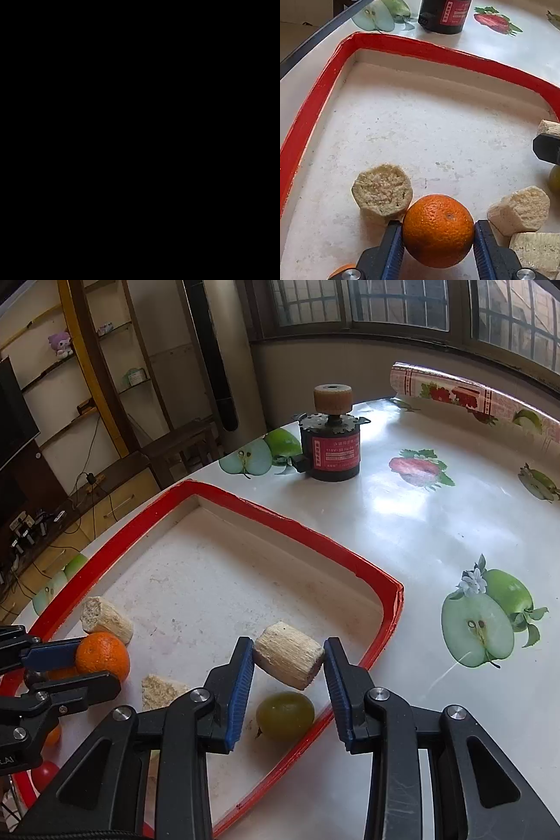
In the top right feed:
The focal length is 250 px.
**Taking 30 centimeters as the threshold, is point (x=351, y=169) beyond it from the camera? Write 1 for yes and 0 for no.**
0

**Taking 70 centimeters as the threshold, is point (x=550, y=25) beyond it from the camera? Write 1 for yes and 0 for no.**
0

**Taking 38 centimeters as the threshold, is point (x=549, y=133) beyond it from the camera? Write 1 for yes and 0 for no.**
0

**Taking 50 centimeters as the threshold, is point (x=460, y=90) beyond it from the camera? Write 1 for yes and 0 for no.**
0

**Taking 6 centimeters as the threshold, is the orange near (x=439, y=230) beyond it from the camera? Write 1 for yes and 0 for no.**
1

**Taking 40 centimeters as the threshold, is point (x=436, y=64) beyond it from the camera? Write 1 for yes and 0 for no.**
0

